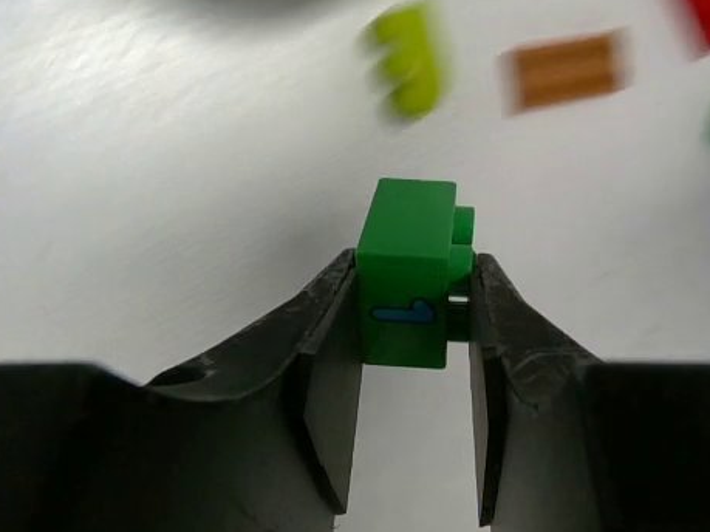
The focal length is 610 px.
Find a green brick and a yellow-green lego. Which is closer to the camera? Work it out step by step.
Green brick: pixel (415, 242), depth ≈ 12.5 cm
Yellow-green lego: pixel (415, 67), depth ≈ 25.6 cm
Comparison: 12.5 < 25.6
Closer to the camera: green brick
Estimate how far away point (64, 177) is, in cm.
24.4
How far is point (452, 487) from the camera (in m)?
0.33
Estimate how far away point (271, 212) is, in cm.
27.4
